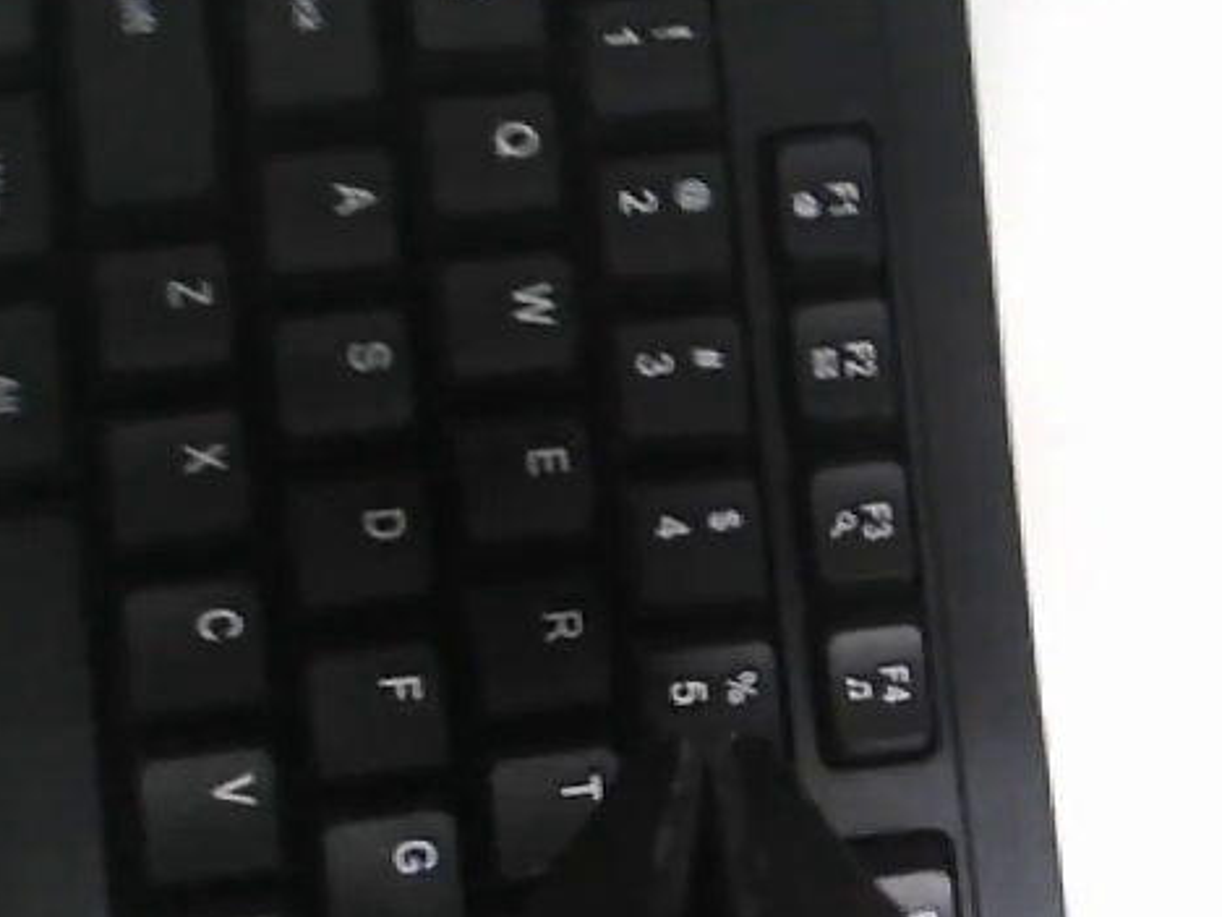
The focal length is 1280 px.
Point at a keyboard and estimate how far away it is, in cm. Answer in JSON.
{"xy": [424, 382], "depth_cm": 14.7}
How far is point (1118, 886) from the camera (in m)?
0.172
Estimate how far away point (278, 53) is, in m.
0.146
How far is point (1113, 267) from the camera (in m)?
0.174
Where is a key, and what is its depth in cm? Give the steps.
Pixel: (210, 811)
Edge pixels: (144, 825), (277, 809)
Apparent span = √((277 − 144)² + (825 − 809)²) = 134 px
Actual span ≈ 1.4 cm
Depth = focal length × actual span ÷ apparent span = 1280 × 1.4 ÷ 134 = 13.4 cm
